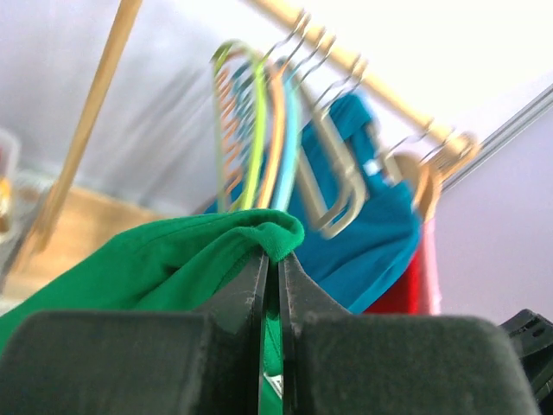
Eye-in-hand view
How far away does the surface at (x=426, y=30) sit from the point where this was shot? Round it. -> Around 66 cm
Which is nearer to us in this shot, the surface at (x=130, y=226) or the surface at (x=79, y=363)? -> The surface at (x=79, y=363)
What's the front-to-back distance from the surface at (x=123, y=329) to the surface at (x=212, y=105), relative to the camera? Round it. -> Around 66 cm
what is distance between the surface at (x=212, y=105) and the surface at (x=451, y=291)
Round it. -> Around 76 cm
Depth check: which is nearer the camera, the surface at (x=451, y=291) or the surface at (x=46, y=134)? -> The surface at (x=46, y=134)
I want to know how far the surface at (x=426, y=30) is from the surface at (x=130, y=226). Round it. -> Around 74 cm
